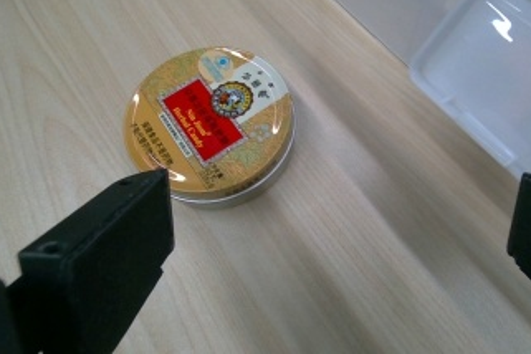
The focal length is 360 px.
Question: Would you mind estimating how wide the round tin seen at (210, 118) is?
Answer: 69 millimetres

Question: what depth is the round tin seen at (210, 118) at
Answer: 148 millimetres

